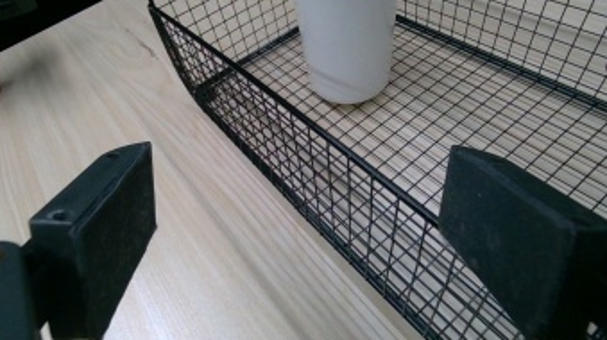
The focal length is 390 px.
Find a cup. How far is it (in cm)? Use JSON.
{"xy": [346, 20], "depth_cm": 24.7}
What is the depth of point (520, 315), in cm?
7.0
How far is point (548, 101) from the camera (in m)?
0.28
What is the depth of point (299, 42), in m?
0.39
